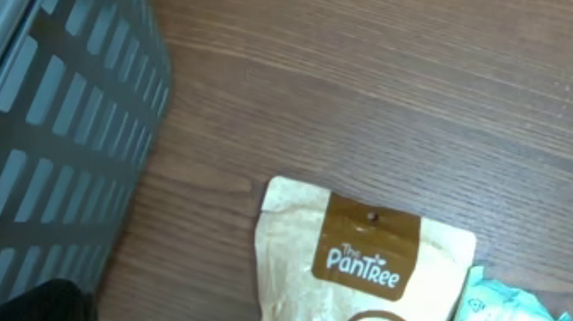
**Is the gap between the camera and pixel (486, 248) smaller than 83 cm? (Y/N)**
Y

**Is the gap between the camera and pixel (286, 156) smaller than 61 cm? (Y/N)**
Y

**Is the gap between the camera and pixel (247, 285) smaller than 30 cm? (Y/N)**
N

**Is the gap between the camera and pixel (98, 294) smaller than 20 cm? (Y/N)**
N

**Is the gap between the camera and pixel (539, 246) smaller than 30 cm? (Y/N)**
N

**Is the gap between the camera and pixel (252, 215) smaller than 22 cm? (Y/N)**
N

